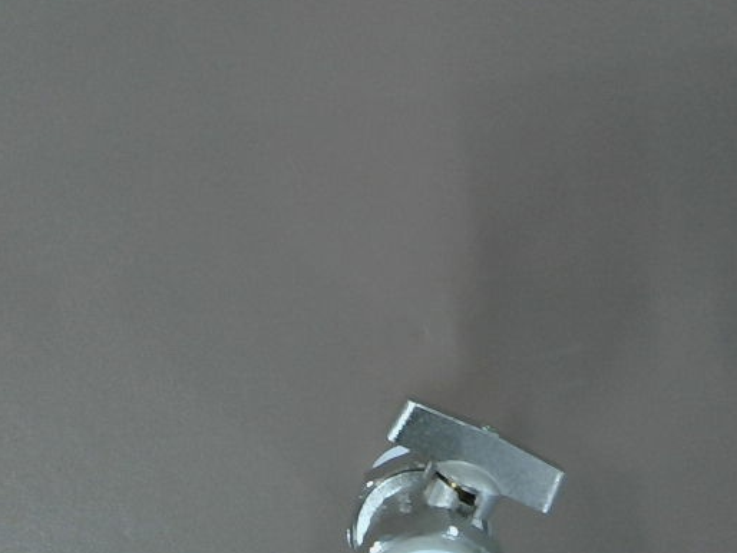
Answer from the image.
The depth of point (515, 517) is 23cm.
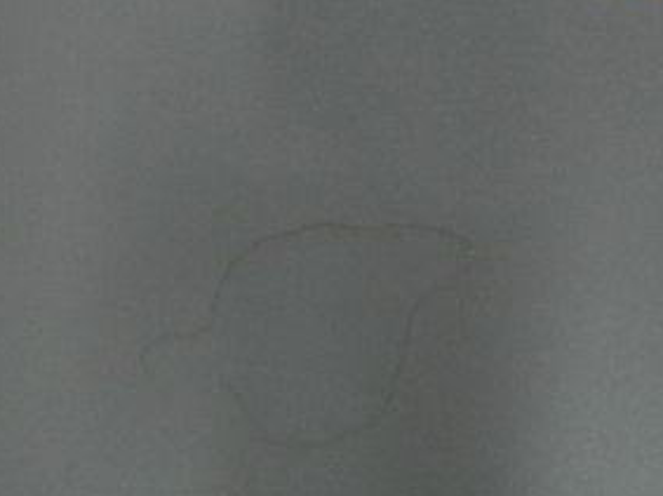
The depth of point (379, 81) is 33cm.
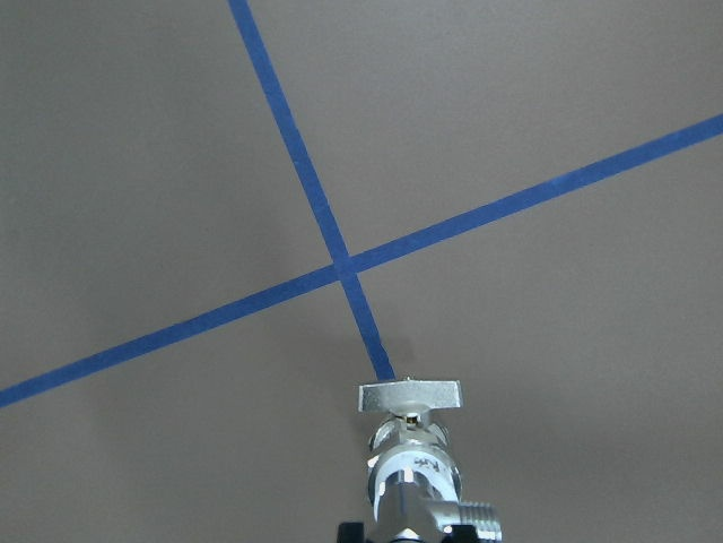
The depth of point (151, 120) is 30cm.
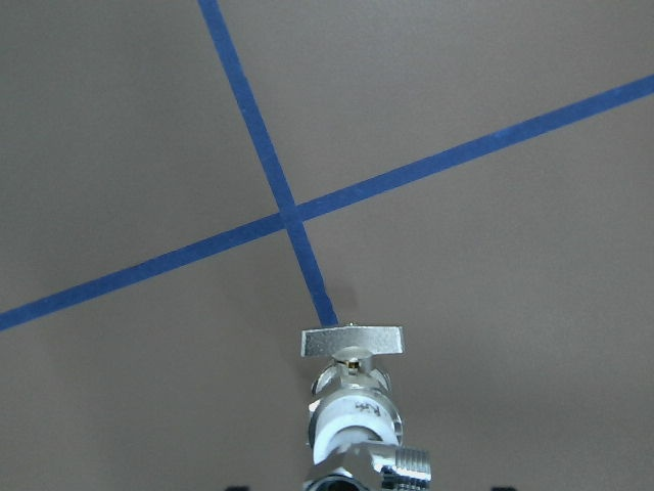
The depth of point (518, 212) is 27cm.
